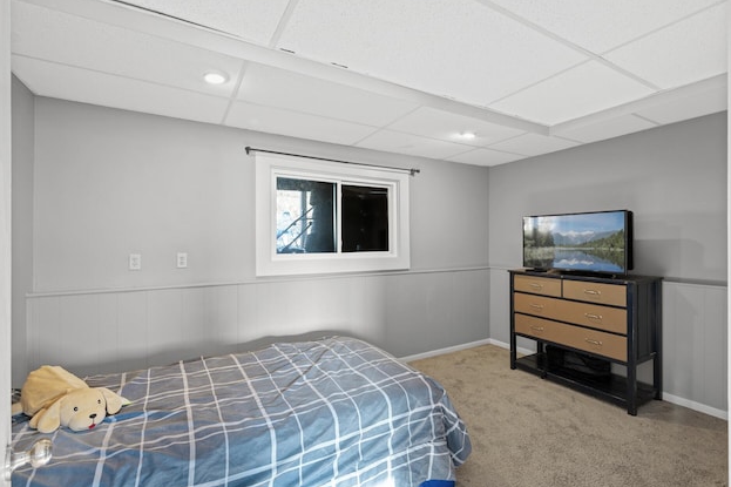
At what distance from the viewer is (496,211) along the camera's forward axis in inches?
173

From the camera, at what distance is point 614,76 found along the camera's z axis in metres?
2.12

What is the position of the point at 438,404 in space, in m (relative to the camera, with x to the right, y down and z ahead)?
(0.41, 0.90, 1.97)

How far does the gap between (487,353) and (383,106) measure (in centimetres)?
301

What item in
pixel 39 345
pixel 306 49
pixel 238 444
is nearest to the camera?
pixel 238 444

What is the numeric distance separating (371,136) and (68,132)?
2165mm

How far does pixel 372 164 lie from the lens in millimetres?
3573

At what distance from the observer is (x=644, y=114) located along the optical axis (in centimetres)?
260

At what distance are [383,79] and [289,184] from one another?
1.42 metres

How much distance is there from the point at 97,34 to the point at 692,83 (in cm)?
335

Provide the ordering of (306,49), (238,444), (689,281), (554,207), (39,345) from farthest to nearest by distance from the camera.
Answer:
(554,207), (689,281), (39,345), (306,49), (238,444)

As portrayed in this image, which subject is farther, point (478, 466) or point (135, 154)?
point (135, 154)

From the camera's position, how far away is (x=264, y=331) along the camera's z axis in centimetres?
300

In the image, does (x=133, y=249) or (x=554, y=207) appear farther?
(x=554, y=207)

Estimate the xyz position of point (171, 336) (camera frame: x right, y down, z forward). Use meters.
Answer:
(-1.44, 0.69, 2.65)

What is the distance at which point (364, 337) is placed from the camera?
3.51 meters

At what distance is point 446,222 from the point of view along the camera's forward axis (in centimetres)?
412

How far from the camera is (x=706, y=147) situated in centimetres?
267

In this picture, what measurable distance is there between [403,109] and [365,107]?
0.88 feet

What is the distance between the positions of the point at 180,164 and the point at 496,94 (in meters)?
2.37

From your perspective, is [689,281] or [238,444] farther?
[689,281]

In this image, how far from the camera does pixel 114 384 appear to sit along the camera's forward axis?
2024mm

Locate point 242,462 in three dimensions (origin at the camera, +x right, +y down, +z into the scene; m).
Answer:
(-0.51, 0.91, 1.47)
